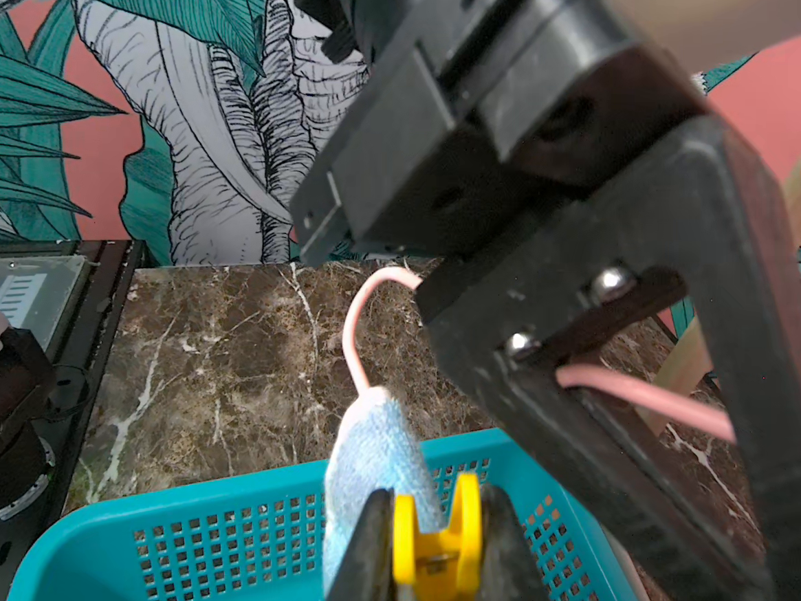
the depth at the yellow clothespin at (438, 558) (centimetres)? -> ~8.3 cm
